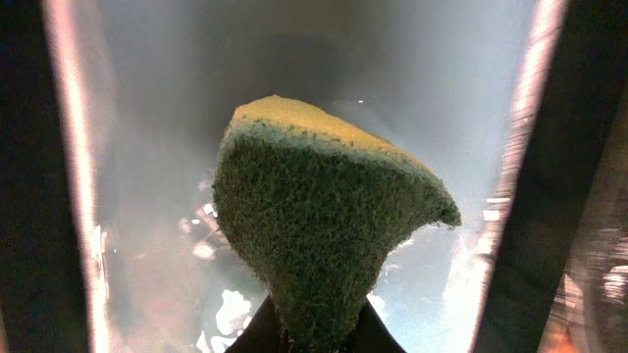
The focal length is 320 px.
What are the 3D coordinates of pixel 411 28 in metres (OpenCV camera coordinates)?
(0.035, -0.054, 0.115)

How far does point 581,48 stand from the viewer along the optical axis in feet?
0.38

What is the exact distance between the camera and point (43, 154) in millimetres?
108

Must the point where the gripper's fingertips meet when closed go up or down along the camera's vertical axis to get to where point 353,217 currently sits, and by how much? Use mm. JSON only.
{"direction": "up", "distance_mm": 25}

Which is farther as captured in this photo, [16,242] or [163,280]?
[163,280]

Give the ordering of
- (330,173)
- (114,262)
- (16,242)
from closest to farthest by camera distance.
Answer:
1. (330,173)
2. (16,242)
3. (114,262)

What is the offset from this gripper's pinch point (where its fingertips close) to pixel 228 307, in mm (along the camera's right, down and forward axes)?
(-37, 22, 42)

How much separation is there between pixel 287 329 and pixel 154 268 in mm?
87

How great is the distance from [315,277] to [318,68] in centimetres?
7.8

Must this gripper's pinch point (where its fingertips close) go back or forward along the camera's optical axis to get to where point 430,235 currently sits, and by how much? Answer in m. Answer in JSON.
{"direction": "forward", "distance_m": 0.043}

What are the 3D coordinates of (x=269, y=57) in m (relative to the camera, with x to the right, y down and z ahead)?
(-0.017, -0.043, 0.114)

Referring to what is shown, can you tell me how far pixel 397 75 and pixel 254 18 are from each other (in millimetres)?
56

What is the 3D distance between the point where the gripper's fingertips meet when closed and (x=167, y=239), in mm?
69

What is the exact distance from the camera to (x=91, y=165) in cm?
11.9

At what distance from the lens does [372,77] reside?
119 millimetres

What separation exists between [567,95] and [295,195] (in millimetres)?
119

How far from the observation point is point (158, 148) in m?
0.12

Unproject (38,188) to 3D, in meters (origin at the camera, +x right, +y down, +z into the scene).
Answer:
(-0.096, 0.004, 0.109)

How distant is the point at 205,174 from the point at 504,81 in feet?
0.40

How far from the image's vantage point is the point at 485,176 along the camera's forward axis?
13.3cm

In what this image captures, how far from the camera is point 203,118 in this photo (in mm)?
118

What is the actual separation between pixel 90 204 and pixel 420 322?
15.1 cm

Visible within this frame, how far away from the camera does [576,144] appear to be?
12.3 cm

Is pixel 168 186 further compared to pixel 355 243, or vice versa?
pixel 168 186

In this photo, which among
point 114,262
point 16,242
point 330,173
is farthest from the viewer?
point 114,262

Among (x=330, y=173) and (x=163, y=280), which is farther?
(x=163, y=280)

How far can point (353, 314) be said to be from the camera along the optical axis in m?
0.07
